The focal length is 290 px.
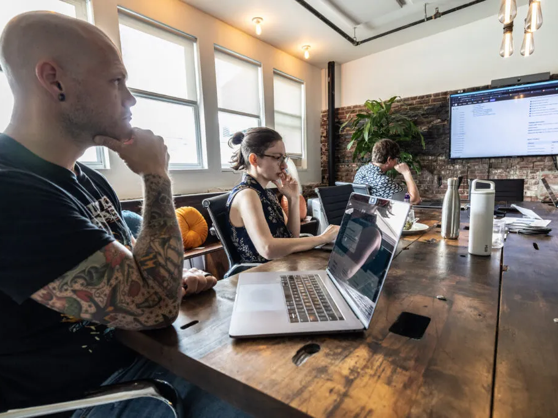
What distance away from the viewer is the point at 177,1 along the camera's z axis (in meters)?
3.24

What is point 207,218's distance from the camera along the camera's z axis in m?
3.31

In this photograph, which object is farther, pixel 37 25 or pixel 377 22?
pixel 377 22

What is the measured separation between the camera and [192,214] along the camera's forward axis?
2.90 meters

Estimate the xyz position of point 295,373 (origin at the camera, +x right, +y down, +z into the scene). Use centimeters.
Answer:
(3, 28, 49)

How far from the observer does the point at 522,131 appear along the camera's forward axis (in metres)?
3.60

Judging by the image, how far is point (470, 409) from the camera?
1.30 ft

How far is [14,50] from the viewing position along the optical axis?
2.30 feet

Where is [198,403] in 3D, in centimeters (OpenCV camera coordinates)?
(-21, 49, 73)

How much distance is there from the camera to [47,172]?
2.37 ft

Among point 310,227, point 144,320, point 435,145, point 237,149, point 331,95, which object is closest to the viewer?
point 144,320

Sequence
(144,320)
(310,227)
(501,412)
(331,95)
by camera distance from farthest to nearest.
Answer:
(331,95)
(310,227)
(144,320)
(501,412)

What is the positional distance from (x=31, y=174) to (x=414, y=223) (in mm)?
1744

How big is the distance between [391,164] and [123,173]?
2826 millimetres

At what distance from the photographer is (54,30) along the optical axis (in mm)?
708

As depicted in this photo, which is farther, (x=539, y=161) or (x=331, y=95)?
(x=331, y=95)

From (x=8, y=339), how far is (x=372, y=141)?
4531 millimetres

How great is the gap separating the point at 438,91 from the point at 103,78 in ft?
15.3

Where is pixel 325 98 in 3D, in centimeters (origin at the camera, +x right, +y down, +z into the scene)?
(88, -208, 537)

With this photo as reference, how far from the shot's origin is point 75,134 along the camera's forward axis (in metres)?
0.76

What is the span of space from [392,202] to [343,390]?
44 centimetres

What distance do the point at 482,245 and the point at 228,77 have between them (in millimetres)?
3777

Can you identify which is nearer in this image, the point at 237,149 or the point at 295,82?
the point at 237,149
